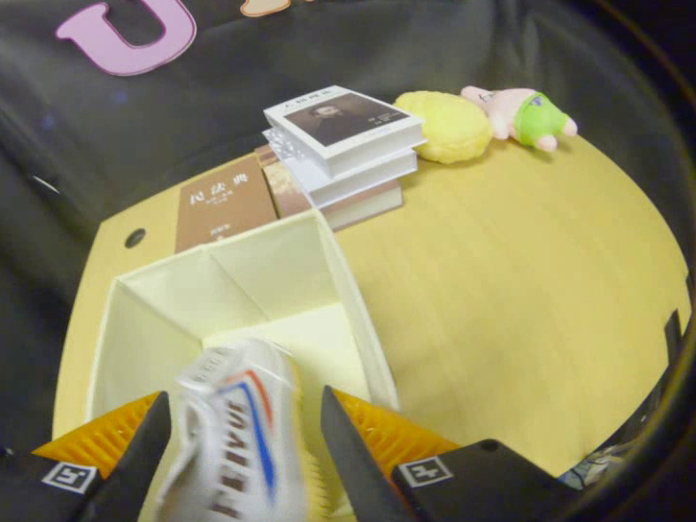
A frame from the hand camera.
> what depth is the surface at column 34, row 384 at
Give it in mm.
431
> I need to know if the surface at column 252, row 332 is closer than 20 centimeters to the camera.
no
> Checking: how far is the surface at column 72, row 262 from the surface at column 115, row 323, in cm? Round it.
81
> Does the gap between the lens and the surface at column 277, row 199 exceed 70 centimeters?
no
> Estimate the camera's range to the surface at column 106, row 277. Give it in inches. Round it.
20
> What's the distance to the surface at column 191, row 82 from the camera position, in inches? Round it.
24
